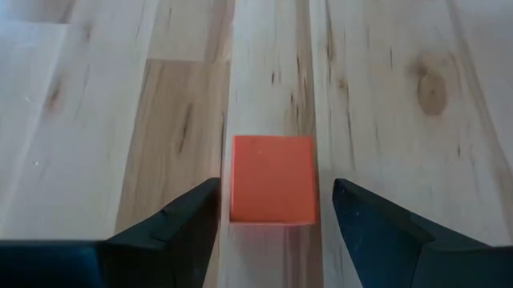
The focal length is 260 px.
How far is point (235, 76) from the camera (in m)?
0.135
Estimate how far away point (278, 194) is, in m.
0.089
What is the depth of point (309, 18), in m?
0.152
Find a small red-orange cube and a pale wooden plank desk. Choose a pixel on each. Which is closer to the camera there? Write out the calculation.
Small red-orange cube: pixel (272, 178), depth ≈ 9.1 cm
Pale wooden plank desk: pixel (385, 96), depth ≈ 13.8 cm
Compare the depths: 9.1 < 13.8
Closer to the camera: small red-orange cube
